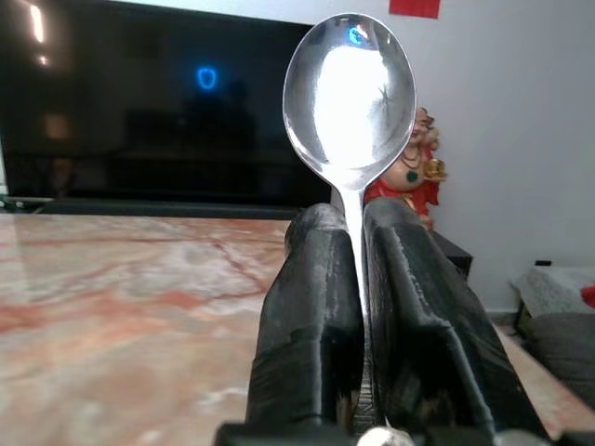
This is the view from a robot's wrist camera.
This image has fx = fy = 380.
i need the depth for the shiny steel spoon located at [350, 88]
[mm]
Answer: about 114 mm
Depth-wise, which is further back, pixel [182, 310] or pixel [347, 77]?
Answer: pixel [182, 310]
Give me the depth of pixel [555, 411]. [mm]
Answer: about 356 mm
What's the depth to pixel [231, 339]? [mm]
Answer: about 419 mm
